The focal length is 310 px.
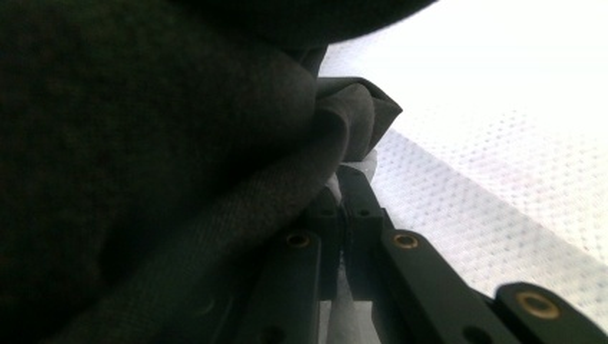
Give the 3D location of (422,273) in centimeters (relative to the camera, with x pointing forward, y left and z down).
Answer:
(6.0, -2.3, 2.0)

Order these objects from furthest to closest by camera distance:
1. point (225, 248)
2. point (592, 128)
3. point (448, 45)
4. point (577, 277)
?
point (448, 45) > point (592, 128) > point (577, 277) > point (225, 248)

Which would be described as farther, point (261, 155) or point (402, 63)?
point (402, 63)

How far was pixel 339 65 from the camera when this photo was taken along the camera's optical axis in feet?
0.971

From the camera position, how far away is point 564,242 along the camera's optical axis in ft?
0.522

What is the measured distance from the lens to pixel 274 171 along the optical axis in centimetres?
7.3

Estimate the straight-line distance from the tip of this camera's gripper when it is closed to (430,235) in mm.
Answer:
100

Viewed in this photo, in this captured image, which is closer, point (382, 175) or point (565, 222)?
point (565, 222)

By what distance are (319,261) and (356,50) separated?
0.277 m

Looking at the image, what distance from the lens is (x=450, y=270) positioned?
60mm

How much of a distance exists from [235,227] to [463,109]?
0.215 meters

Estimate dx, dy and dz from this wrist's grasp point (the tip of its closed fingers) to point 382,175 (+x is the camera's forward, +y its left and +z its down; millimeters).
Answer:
(101, -45, -4)

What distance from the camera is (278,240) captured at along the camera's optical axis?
0.235 ft

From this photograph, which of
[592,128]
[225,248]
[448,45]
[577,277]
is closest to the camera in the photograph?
[225,248]

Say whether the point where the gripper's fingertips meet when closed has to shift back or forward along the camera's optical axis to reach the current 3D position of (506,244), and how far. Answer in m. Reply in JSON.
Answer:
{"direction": "forward", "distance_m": 0.054}

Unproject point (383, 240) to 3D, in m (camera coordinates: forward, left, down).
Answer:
(0.071, -0.018, 0.016)

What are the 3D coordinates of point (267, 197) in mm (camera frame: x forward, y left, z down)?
(70, 8, 6)

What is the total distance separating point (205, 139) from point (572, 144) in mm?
219

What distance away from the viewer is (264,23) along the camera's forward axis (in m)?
0.060

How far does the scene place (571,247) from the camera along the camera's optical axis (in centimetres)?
15.7

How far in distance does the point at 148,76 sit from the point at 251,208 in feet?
0.122

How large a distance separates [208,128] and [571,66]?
0.265 meters

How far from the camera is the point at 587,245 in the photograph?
0.511ft

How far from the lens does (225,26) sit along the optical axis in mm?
60

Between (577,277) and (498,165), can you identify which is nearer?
(577,277)

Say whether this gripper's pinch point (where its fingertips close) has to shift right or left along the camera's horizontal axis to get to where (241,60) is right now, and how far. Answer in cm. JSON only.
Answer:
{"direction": "left", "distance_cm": 2.1}

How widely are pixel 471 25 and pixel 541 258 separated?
21.3 centimetres
